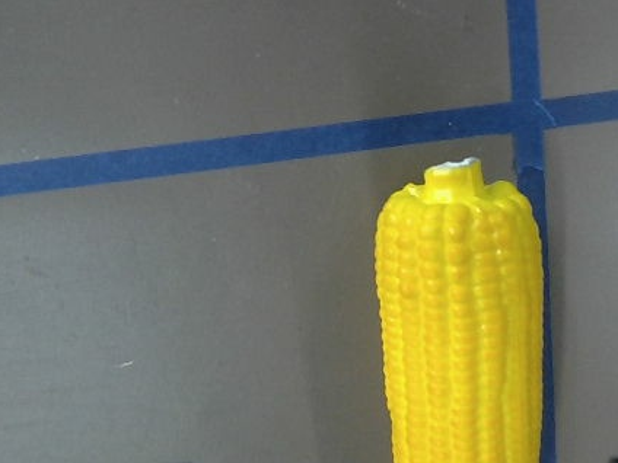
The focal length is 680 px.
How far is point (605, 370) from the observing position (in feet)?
0.801

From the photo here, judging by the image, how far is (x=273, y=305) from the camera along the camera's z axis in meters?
0.234

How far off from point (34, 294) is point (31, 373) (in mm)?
28

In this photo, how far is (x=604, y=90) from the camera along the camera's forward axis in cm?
22.1

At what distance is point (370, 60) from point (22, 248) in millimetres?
129

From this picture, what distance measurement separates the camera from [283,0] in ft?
0.696

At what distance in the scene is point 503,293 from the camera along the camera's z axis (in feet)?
0.623

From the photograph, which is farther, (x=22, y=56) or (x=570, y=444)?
(x=570, y=444)

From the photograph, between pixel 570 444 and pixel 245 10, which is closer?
pixel 245 10

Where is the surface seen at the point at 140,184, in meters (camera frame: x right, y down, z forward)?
(-0.055, -0.015, 0.224)

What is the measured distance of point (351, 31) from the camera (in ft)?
0.704

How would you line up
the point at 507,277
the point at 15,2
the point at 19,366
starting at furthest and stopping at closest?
the point at 19,366 → the point at 15,2 → the point at 507,277

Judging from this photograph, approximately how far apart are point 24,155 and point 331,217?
10.0cm

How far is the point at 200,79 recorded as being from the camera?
0.217 m

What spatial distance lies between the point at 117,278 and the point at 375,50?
114mm

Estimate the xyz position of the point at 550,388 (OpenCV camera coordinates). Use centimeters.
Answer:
(8.9, 5.8, 24.4)

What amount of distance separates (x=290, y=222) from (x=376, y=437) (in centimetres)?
8.7

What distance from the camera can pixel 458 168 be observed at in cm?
19.6

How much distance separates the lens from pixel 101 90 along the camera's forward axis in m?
0.217

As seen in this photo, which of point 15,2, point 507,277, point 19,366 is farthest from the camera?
point 19,366

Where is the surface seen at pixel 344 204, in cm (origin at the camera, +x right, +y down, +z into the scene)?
(1.2, -0.9, 22.7)

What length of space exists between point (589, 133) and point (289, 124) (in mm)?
101

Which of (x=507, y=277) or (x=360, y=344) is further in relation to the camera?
(x=360, y=344)
